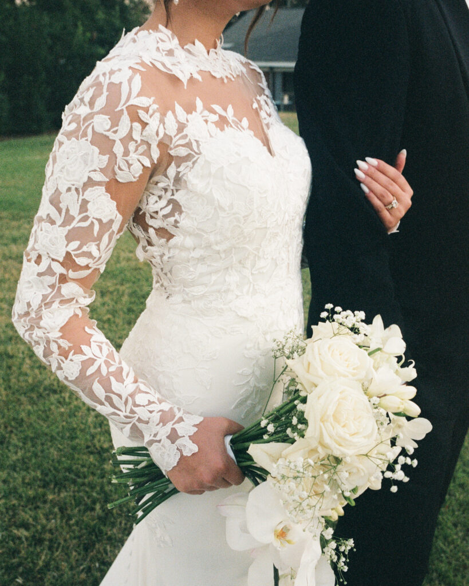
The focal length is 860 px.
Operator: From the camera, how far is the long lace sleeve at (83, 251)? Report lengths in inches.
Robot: Around 36.9 inches.
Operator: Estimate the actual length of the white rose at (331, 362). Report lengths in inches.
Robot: About 3.3 inches, I think.
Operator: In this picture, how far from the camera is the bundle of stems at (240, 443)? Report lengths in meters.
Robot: Its depth is about 0.987 meters.
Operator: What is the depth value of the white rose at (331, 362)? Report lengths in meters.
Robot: Roughly 0.881 meters from the viewpoint.
